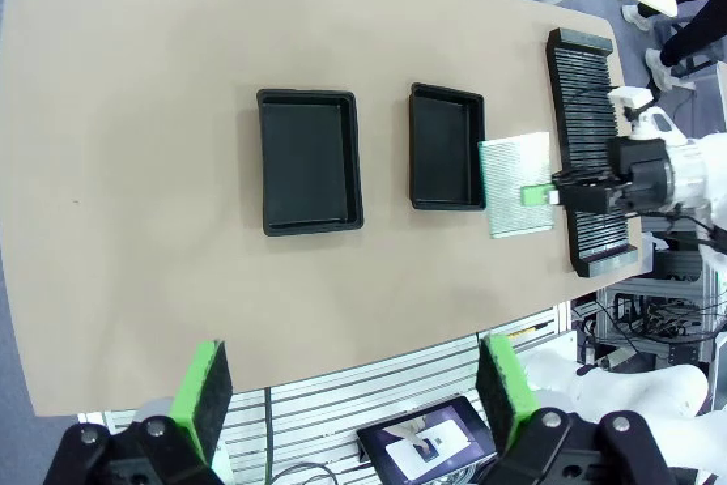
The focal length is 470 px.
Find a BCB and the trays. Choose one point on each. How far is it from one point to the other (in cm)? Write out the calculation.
BCB: pixel (517, 184), depth ~ 52.8 cm
Trays: pixel (310, 161), depth ~ 64.3 cm
Offset in the image plane ~ 25.3 cm
Depth offset = 64.3 - 52.8 = 11.5 cm
Distance = sqrt(offset in the image plane**2 + depth offset**2) = sqrt(25.3**2 + 11.5**2) = 27.8 cm
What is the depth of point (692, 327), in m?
1.62
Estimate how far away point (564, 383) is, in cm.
85.5
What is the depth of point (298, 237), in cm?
63.5
